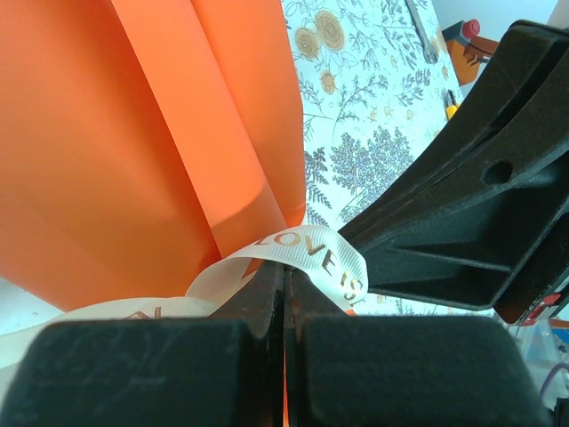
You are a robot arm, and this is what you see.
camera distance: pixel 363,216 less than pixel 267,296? No.
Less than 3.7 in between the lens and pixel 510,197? No.
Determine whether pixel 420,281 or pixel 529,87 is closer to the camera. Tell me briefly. Looks like pixel 529,87.
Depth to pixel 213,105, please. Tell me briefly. Approximately 4.8 in.
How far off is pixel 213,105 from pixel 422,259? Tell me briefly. It's about 3.9 in.
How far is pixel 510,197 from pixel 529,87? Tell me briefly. I get 1.5 in.
